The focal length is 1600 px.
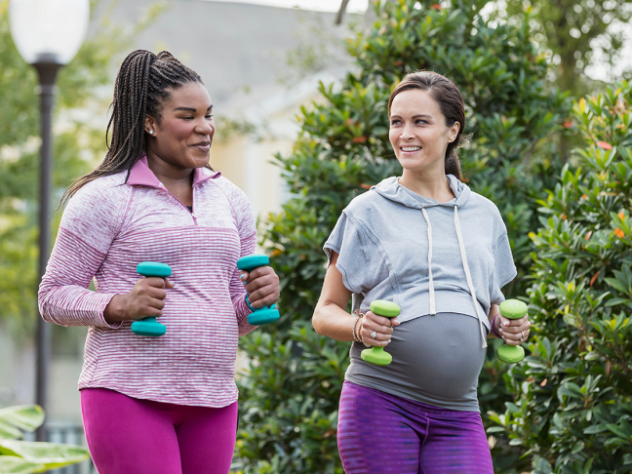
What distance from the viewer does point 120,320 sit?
188 inches

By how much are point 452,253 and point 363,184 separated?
3.88 meters

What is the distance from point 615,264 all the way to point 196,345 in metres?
3.01

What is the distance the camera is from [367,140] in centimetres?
927

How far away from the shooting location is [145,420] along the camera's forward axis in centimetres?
477

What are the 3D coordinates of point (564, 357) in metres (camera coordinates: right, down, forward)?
(1.16, 0.56, 7.49)

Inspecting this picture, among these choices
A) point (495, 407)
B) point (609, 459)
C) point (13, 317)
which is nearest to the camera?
point (609, 459)

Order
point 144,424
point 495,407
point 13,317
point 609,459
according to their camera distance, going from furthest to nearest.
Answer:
point 13,317 → point 495,407 → point 609,459 → point 144,424

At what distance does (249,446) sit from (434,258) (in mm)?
4250

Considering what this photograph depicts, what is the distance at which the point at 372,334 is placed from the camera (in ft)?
15.5

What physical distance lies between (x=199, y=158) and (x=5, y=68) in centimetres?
2139

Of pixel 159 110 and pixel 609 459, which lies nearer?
pixel 159 110

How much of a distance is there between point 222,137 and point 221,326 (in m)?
21.1

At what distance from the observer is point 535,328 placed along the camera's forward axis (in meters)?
7.61

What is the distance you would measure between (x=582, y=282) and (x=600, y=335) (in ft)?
0.86

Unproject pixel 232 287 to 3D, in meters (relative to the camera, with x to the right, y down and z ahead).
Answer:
(-0.28, 0.17, 5.42)

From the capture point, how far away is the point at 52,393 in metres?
41.6

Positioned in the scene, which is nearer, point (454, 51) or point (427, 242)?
point (427, 242)

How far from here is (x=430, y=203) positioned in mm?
5321

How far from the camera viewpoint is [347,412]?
16.7 feet

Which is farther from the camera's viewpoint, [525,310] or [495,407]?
[495,407]

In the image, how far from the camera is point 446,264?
5.14 m

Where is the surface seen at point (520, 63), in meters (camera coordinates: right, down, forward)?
(1.24, -1.05, 9.70)
